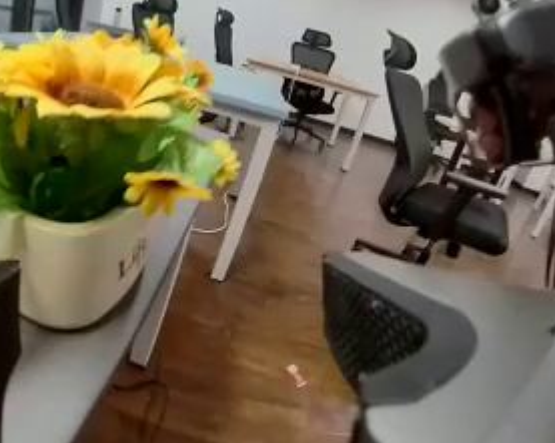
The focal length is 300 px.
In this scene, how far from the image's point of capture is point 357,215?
6.994 feet

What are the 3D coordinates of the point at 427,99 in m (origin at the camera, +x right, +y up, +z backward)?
(2.059, 1.441, -3.822)

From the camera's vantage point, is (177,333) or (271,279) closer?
(177,333)

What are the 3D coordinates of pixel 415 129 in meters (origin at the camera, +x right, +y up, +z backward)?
(0.617, 0.360, -1.308)

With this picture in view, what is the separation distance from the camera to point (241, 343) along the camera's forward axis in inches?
42.36

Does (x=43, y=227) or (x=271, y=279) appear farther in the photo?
(x=271, y=279)

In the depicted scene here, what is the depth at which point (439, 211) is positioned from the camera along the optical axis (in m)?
1.228

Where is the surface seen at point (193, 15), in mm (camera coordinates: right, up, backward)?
(-908, 2479, -2976)

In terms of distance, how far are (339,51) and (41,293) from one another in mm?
3995

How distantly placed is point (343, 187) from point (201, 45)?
2.452 metres

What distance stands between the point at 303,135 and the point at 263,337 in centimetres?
259.8

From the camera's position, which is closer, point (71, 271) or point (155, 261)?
point (71, 271)

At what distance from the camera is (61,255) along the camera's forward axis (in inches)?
4.89

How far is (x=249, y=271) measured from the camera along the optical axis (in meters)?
1.361

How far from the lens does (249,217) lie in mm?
1688

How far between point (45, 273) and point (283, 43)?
384.6 centimetres

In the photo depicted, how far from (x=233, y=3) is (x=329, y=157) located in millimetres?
2171

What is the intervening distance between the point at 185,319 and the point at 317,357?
0.477 meters

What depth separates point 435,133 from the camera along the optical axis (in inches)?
153.52

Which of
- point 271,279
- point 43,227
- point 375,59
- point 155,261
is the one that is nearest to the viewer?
point 43,227

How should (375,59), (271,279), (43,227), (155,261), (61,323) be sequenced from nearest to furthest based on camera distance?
(43,227)
(61,323)
(155,261)
(271,279)
(375,59)

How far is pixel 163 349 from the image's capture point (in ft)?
3.070

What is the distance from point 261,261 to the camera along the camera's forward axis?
144.1 cm
